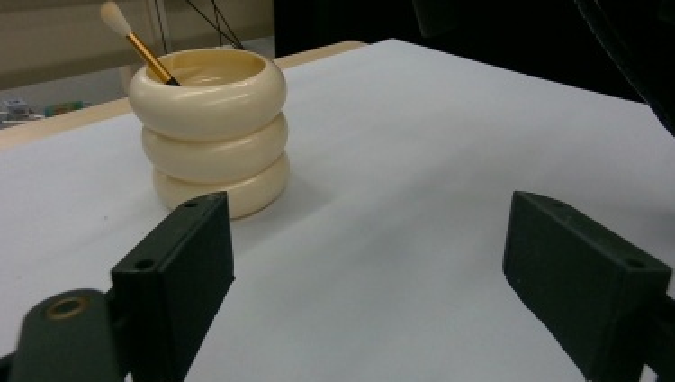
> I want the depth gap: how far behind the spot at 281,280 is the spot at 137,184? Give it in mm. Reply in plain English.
Approximately 76 mm.
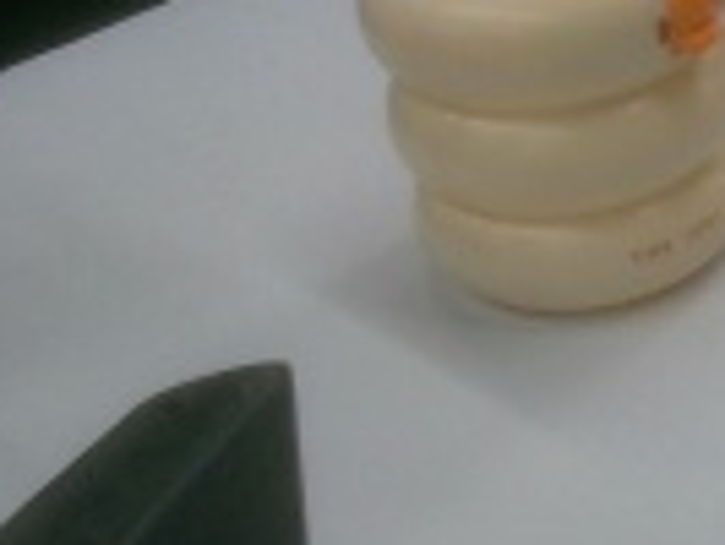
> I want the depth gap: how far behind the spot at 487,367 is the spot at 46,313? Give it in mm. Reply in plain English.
Approximately 77 mm.
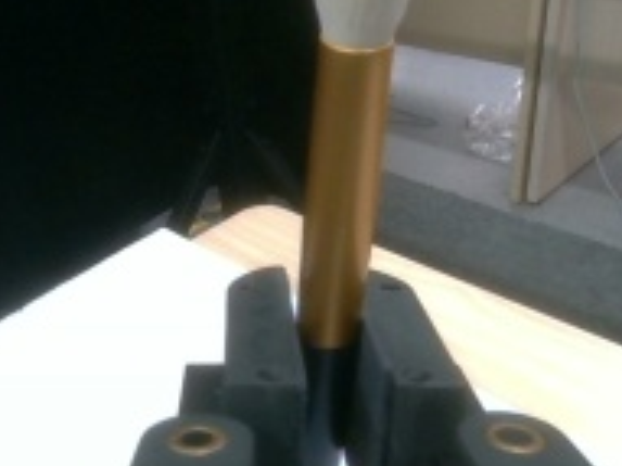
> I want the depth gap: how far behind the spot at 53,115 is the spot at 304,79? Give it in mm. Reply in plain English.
Approximately 432 mm.
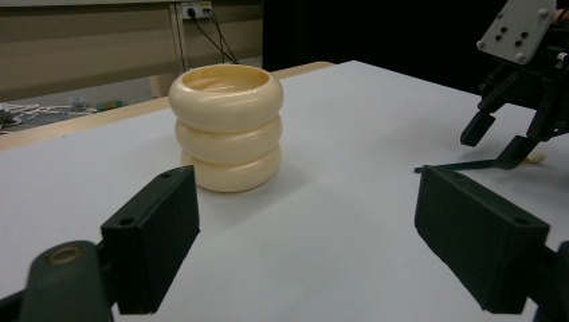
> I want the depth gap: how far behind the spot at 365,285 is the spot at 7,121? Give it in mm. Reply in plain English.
Approximately 1580 mm.
